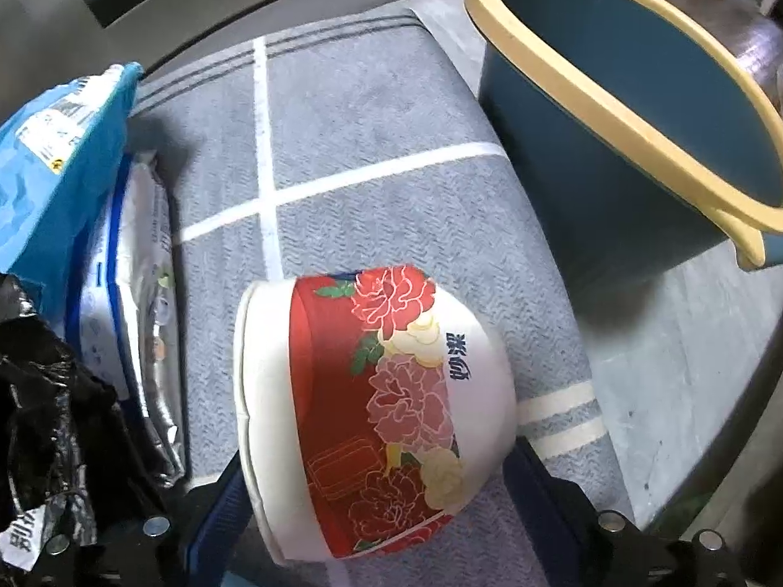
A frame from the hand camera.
**i need the depth for the red flowered paper bowl at 376,394
Answer in cm. Roughly is fine.**
I'd estimate 11 cm.

**I'm curious how wide the red flowered paper bowl at 376,394 is. Answer in cm. Roughly is fine.**
I'd put it at 8 cm.

